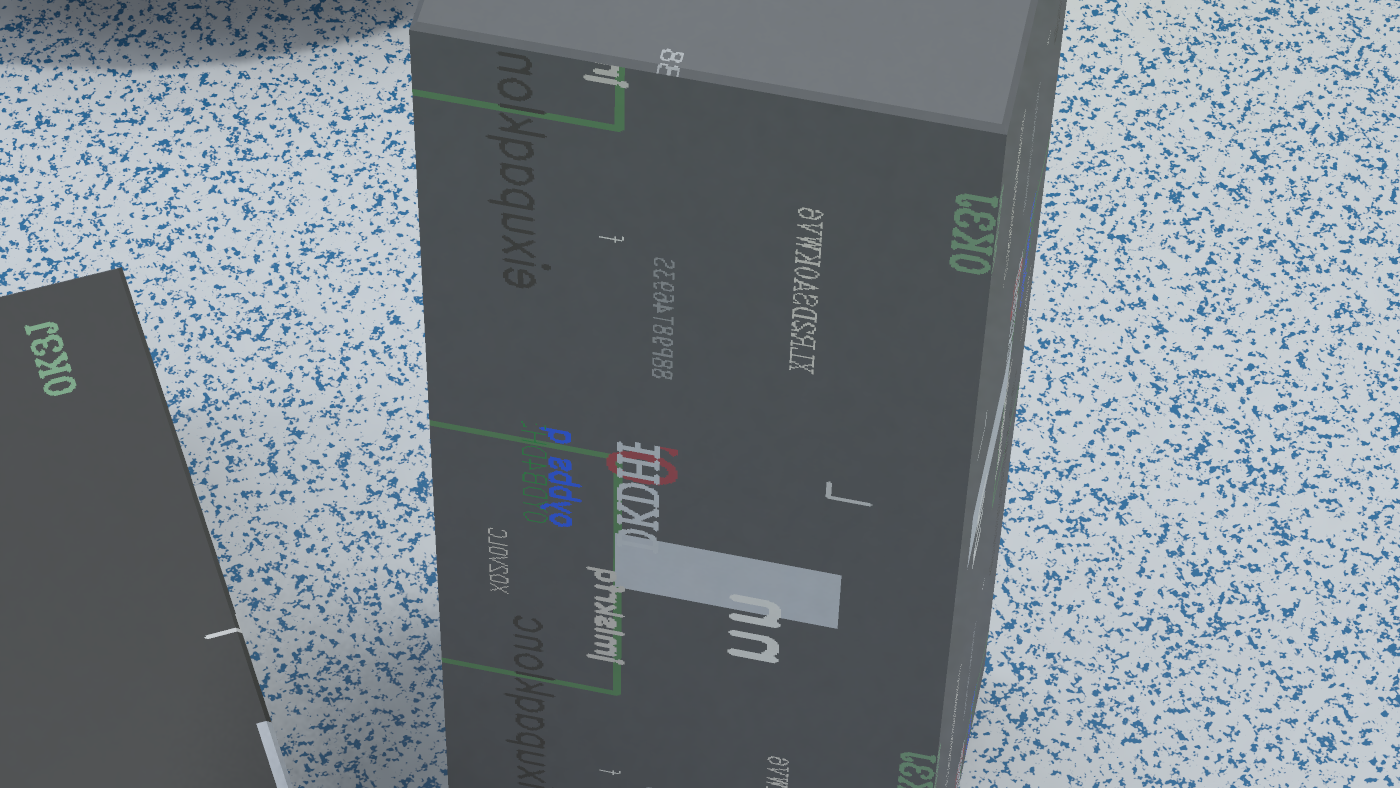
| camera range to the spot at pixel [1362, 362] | 30 in. |
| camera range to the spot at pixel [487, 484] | 23 in. |
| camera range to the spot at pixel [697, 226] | 21 in. |
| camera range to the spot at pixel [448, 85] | 21 in. |
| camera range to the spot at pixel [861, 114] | 20 in. |
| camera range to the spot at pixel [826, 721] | 24 in. |
